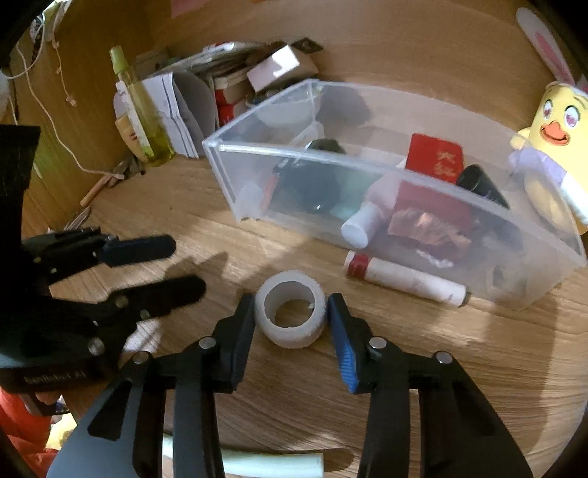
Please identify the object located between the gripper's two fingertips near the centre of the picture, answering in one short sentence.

It is a white roll of tape.

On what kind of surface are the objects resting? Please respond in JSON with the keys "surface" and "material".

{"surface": "table", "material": "wood"}

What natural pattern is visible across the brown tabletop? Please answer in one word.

Grain

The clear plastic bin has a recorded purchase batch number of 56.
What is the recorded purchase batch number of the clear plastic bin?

Batch number 56

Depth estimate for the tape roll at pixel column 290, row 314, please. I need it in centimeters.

13.6 cm.

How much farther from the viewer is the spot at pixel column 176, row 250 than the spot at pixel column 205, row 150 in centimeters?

4.7 cm.

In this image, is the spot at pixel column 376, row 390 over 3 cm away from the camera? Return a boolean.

True

